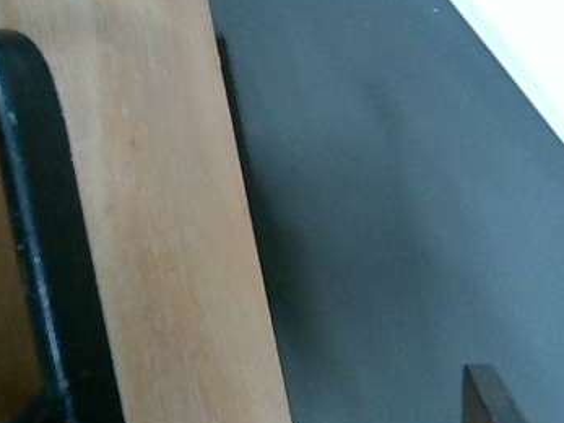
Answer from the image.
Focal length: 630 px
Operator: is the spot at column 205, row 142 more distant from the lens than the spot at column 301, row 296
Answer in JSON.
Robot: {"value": false}
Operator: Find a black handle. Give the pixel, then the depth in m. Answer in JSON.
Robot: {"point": [43, 244], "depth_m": 0.12}
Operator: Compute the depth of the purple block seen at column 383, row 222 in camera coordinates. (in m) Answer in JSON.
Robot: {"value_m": null}
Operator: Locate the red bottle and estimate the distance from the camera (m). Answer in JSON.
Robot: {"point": null, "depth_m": null}
